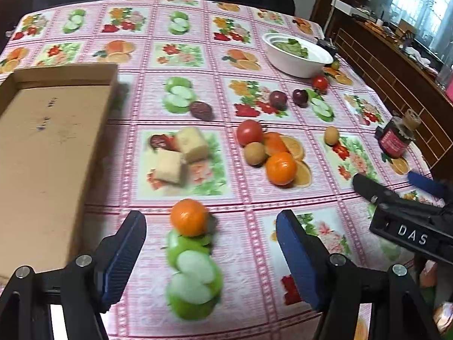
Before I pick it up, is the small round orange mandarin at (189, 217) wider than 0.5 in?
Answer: yes
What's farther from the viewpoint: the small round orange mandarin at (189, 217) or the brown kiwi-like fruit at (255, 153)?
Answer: the brown kiwi-like fruit
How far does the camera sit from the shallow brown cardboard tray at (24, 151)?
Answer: 21.5 cm
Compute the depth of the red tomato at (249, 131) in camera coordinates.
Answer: 26.8 cm
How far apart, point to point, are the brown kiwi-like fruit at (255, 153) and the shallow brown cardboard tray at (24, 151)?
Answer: 28.0 cm
